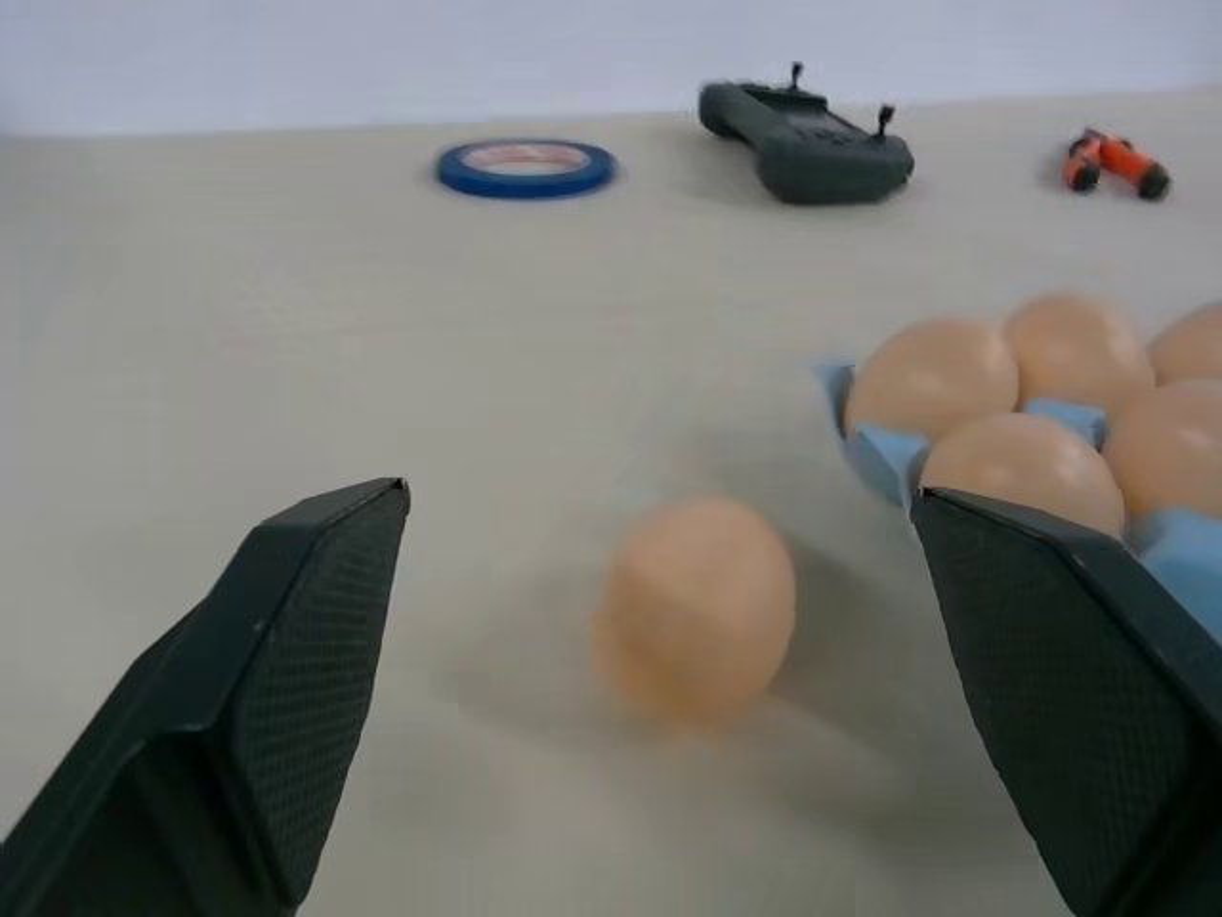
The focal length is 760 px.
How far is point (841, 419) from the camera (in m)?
0.205
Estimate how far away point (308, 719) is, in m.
0.069
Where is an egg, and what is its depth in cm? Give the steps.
Location: (944, 373)
Opposite edges: (844, 414), (1007, 349)
Span in the image = sqrt((1007 - 844)**2 + (414 - 349)**2) = 175 px
True span ~ 4.2 cm
Distance = focal length * true span / span in the image = 760 * 4.2 / 175 = 18.2 cm
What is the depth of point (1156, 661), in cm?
6.0
